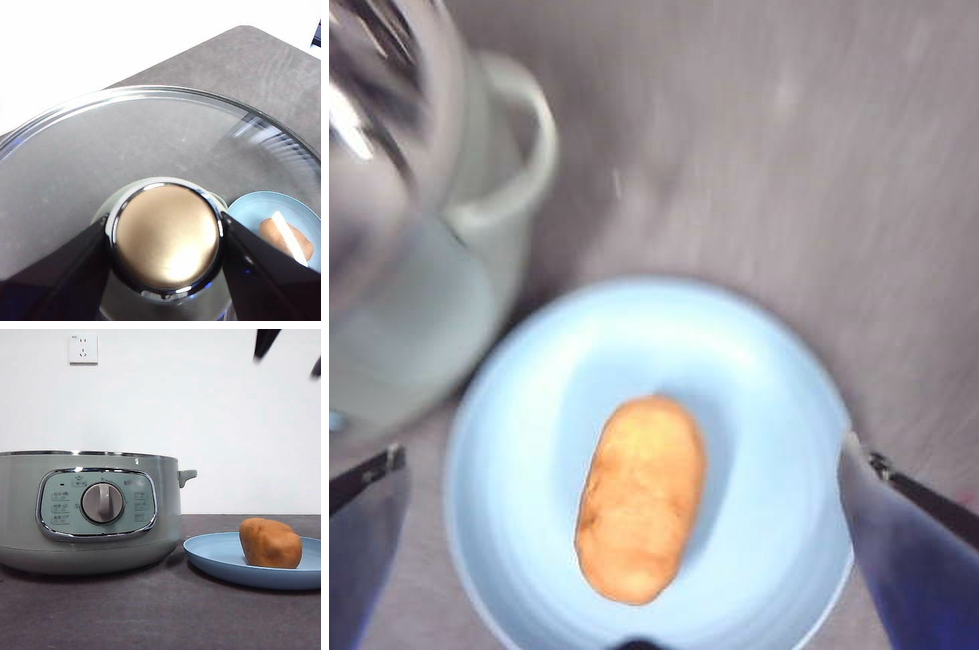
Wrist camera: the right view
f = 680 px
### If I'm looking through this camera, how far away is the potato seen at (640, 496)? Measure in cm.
29.8 cm

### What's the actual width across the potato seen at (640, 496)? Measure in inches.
2.1 in

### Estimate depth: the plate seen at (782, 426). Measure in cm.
35.5 cm

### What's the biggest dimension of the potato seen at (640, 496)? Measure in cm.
9.3 cm

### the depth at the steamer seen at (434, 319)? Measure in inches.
11.8 in

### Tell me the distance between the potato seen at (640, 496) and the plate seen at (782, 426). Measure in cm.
9.6 cm

